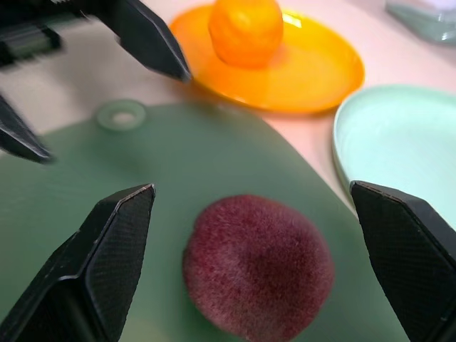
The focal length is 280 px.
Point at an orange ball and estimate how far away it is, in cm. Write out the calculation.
Pixel: (246, 28)
Edges: (210, 34), (282, 34)
Size in the image = 282 - 210 = 72 px
Actual size ~ 6.8 cm
Depth = focal length * actual size / size in the image = 280 * 6.8 / 72 = 26.4 cm
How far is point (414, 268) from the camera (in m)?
0.068
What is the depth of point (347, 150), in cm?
22.5
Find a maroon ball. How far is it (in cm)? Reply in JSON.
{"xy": [258, 266], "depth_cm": 11.0}
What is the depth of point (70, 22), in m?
0.149
